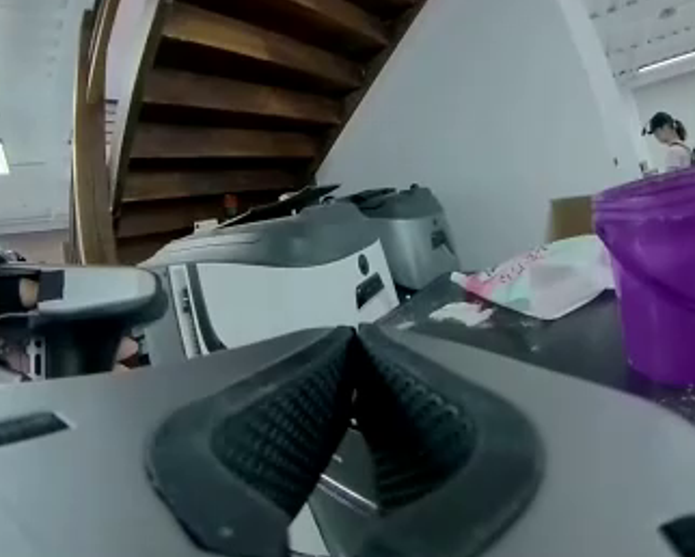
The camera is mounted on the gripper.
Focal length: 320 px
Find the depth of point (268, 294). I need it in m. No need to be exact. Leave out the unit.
0.67
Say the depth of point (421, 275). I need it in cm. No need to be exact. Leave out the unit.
128
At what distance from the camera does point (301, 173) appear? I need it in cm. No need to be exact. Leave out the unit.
209
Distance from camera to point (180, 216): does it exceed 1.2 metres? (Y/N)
Y.
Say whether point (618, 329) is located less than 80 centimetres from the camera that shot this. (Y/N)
Y.
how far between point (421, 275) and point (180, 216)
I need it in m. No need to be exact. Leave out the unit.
1.40
